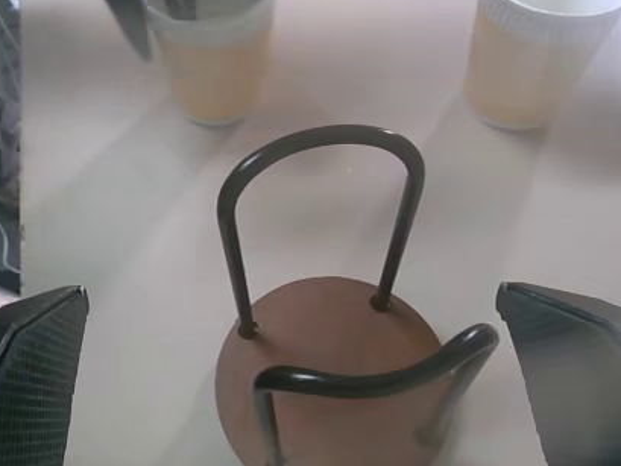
please estimate depth for pixel [58, 28]
No need to be exact.
About 39 centimetres
What's the distance from my viewpoint to pixel [2, 135]? No need to be exact.
About 103 centimetres
Between pixel [377, 91] and pixel [582, 351], which is at greater depth?
Pixel [377, 91]
Tell me: pixel [507, 18] or pixel [597, 82], which is nearer the camera?
Pixel [507, 18]
